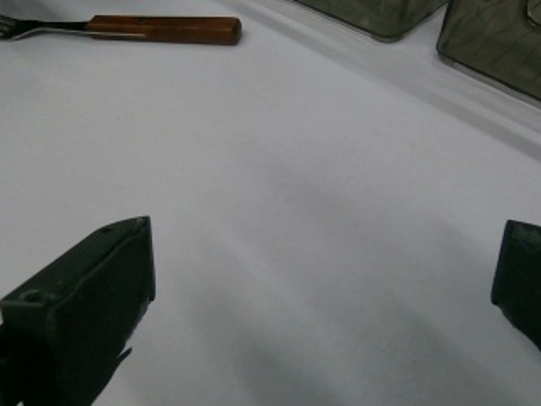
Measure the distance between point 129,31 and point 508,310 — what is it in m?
0.238

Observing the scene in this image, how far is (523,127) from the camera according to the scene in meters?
0.157

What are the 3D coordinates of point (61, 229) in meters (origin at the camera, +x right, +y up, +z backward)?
(-0.086, -0.011, -0.153)

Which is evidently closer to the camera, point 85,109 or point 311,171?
point 311,171

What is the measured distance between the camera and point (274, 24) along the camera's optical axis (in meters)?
0.225

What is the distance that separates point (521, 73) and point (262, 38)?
136 millimetres

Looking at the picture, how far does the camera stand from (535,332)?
0.248 ft

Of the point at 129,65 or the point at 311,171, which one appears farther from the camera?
the point at 129,65

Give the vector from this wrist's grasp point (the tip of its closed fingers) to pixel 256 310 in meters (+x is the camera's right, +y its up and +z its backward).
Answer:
(-0.018, -0.028, -0.012)

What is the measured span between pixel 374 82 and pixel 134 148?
12.3 cm

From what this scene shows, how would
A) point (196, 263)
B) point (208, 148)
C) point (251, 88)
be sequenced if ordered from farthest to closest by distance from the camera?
point (251, 88) → point (208, 148) → point (196, 263)

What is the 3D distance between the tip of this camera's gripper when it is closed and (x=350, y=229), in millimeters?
31

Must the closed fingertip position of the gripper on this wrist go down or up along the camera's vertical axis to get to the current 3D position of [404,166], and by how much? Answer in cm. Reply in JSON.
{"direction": "up", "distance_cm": 2.4}

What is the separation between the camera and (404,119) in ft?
0.549

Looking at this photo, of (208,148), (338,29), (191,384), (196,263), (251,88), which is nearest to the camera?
(191,384)

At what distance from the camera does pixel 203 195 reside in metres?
0.155

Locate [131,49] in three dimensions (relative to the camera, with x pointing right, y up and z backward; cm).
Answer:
(-8.4, 9.3, -22.5)

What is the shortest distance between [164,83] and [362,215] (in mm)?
132

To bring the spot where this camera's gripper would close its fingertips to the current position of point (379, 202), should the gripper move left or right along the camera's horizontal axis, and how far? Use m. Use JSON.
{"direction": "right", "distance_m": 0.030}

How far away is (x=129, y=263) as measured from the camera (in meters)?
0.077

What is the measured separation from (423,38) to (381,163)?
0.314 feet

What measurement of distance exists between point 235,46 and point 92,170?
107mm

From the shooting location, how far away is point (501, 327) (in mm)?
112

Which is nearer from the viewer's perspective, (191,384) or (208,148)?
(191,384)

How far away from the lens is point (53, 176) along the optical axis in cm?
17.1

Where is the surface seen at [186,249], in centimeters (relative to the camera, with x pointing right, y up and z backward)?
(-3.2, -1.8, -14.1)

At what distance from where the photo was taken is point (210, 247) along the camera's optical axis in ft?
0.460
